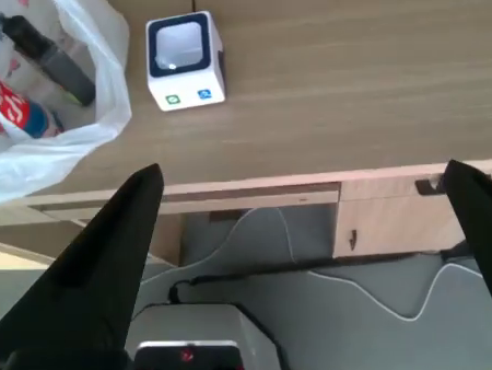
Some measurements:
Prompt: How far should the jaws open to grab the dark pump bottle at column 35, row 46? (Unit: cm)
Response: I'd put it at 3.7 centimeters.

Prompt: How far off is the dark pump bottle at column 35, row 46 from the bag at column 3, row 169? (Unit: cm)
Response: Roughly 16.4 centimeters.

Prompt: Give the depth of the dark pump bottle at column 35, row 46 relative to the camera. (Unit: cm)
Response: The camera is 45.5 centimeters from the dark pump bottle at column 35, row 46.

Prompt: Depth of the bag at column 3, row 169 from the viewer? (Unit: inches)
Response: Maybe 16.3 inches.

